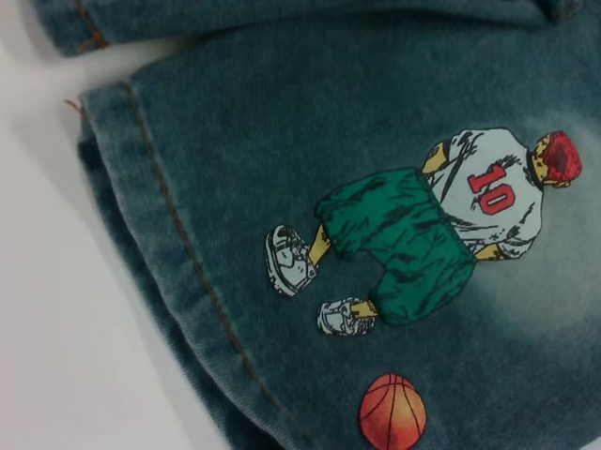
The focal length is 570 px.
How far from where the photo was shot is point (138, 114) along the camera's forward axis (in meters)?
0.199

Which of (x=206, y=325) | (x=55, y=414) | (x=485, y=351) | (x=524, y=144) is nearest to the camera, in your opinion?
(x=55, y=414)

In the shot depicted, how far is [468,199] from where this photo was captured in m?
0.261

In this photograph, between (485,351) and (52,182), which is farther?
(485,351)

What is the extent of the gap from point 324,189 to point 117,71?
8.9 centimetres

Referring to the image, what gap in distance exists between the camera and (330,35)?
0.246 meters

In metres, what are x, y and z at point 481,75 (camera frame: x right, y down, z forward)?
(0.090, -0.074, 0.279)

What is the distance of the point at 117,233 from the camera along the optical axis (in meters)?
0.196

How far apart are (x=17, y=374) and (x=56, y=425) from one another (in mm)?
20

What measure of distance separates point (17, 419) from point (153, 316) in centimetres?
5.0

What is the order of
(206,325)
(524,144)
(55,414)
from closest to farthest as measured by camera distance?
(55,414)
(206,325)
(524,144)

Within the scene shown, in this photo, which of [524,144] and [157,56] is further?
[524,144]

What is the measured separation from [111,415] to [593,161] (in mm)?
259

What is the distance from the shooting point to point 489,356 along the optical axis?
245 mm

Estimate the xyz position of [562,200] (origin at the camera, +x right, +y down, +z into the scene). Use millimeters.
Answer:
(132, -14, 283)

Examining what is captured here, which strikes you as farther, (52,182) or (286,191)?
(286,191)

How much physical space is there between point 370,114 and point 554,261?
11.3 cm

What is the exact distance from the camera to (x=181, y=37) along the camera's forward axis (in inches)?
8.38

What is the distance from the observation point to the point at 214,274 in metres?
0.206

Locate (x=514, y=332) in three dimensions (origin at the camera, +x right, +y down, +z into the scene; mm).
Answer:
(96, 46, 252)

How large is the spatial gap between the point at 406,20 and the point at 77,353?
0.645ft

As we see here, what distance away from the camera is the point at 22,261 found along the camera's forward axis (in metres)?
0.183

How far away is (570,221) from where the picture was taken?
0.926ft
